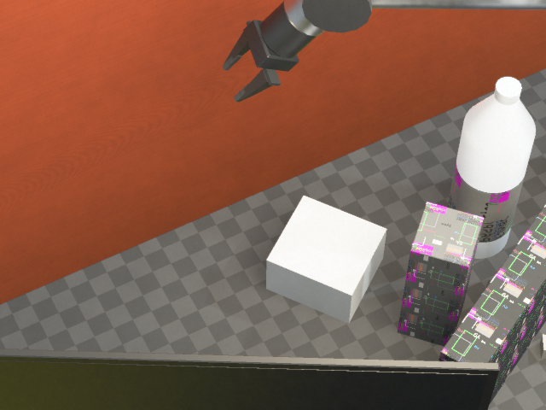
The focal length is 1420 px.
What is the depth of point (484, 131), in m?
1.71
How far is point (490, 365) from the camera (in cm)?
128.8
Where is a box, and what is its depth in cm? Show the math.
Position in the image: (325, 259)
Endpoints: (279, 238), (372, 278)
Size in the image = sqrt((372 - 279)^2 + (278 - 238)^2) = 101 px
Real size: about 13.7 cm
Depth = focal length * real size / size in the image = 1420 * 13.7 / 101 = 192.6 cm
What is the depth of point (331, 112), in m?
2.48
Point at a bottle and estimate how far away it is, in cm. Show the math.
Position in the image: (493, 163)
Endpoints: (456, 158), (524, 176)
Size in the image = sqrt((524 - 456)^2 + (176 - 158)^2) = 70 px
Real size: about 8.7 cm
Depth = focal length * real size / size in the image = 1420 * 8.7 / 70 = 176.5 cm
